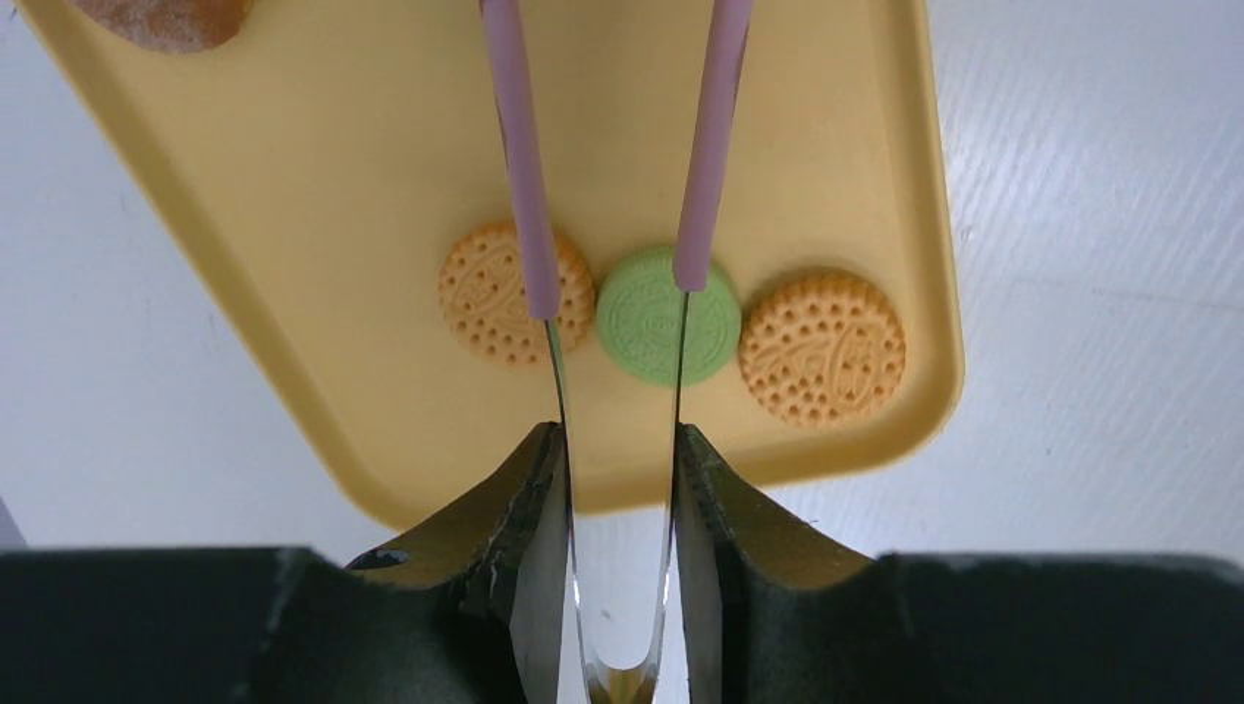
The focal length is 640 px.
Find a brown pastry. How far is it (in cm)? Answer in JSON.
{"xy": [822, 348], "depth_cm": 18.8}
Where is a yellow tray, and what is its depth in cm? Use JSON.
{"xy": [308, 143], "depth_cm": 19.3}
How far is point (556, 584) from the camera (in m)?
0.107
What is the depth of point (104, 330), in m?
0.247
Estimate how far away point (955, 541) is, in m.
0.231
